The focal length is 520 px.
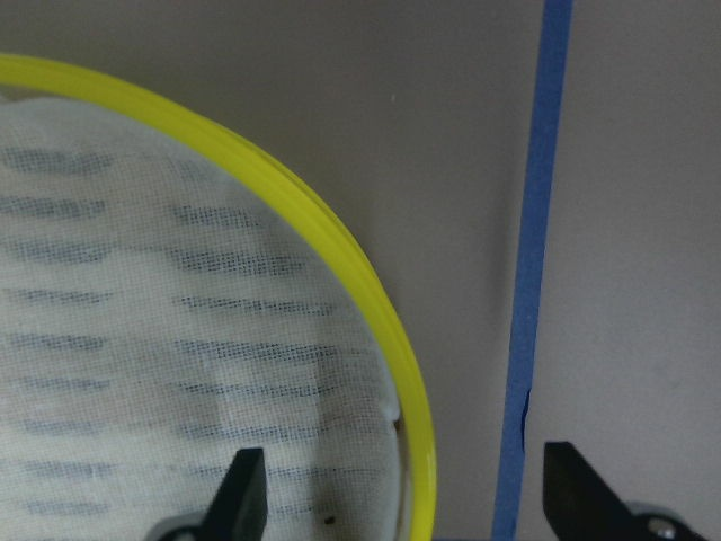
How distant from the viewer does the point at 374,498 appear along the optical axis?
0.183 meters

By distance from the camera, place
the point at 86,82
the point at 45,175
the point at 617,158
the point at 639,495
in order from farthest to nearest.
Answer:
the point at 639,495
the point at 617,158
the point at 45,175
the point at 86,82

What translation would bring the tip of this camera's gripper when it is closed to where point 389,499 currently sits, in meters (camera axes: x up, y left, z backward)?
(-0.022, 0.003, -0.023)

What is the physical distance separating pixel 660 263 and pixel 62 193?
0.694 feet

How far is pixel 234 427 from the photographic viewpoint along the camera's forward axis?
18.1 centimetres

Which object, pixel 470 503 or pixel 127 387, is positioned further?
pixel 470 503

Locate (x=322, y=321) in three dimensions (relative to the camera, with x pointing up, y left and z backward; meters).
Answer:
(-0.019, 0.015, -0.178)

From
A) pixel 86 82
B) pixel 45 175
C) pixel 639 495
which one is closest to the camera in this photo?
pixel 86 82

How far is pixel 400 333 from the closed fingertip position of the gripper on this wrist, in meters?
0.042

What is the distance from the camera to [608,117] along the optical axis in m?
0.186

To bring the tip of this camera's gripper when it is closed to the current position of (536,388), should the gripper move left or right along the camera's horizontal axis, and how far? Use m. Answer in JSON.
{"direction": "right", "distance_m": 0.055}

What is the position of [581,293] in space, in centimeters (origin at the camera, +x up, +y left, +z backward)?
(-1.0, -8.1, -19.6)

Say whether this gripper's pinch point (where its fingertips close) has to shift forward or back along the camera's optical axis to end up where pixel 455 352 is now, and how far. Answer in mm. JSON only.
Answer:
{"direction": "forward", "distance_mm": 36}

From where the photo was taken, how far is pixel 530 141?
0.185m

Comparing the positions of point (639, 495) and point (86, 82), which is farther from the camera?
point (639, 495)

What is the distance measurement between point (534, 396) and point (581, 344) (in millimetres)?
27

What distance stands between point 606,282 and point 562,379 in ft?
0.133

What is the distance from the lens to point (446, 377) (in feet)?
0.646

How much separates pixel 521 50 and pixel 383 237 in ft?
0.264

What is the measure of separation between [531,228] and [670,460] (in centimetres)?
11.3

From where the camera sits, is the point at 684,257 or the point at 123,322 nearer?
the point at 123,322

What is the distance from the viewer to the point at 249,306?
0.578ft

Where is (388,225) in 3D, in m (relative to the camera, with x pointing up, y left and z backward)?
(0.015, -0.007, -0.187)

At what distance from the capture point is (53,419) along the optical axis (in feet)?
0.585

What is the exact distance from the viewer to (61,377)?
176mm

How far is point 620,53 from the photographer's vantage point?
0.183 m

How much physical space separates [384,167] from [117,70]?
0.095 meters
